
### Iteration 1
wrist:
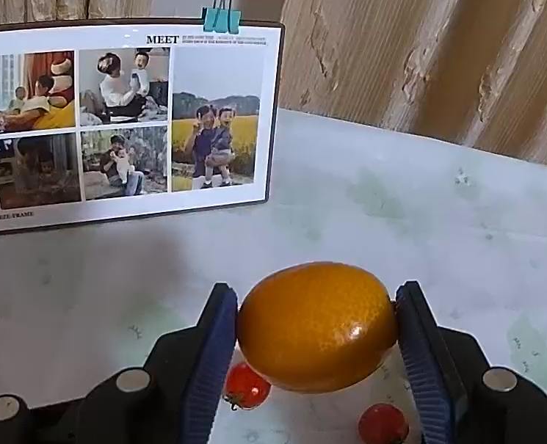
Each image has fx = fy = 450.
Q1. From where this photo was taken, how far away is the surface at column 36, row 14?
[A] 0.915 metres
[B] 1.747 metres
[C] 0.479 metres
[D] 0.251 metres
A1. [C]

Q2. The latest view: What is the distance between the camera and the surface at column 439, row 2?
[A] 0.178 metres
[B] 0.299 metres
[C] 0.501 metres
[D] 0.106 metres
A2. [C]


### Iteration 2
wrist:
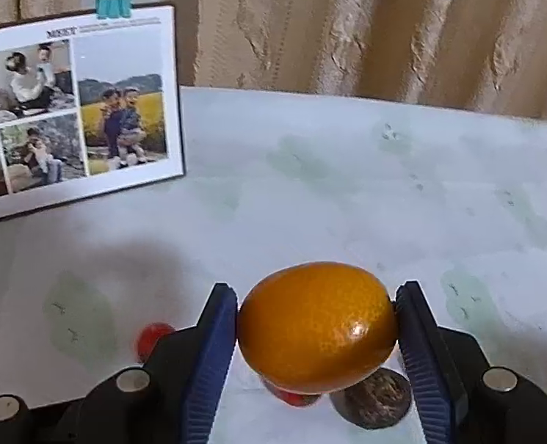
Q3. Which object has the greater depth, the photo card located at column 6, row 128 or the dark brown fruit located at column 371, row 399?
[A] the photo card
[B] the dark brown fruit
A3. [A]

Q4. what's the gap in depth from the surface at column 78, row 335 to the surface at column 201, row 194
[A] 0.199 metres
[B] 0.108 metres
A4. [B]

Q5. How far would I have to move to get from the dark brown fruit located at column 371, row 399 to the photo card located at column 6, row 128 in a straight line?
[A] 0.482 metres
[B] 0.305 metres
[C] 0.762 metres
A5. [B]

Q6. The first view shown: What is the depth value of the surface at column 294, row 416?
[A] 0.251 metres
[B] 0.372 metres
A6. [A]

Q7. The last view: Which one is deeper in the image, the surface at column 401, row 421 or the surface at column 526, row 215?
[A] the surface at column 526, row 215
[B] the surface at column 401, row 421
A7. [A]

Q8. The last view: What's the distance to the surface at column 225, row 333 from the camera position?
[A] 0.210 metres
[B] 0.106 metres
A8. [B]

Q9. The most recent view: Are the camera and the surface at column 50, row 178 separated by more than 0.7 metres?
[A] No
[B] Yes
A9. [A]

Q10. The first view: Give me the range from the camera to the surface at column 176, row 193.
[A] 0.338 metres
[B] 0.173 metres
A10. [A]

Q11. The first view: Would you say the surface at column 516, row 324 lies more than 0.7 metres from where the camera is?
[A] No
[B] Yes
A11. [A]

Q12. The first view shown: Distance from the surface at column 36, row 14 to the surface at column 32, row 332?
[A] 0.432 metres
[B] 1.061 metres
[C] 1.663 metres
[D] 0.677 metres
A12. [A]

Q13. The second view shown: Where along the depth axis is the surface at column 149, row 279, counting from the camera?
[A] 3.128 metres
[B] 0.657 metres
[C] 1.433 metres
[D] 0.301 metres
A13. [D]

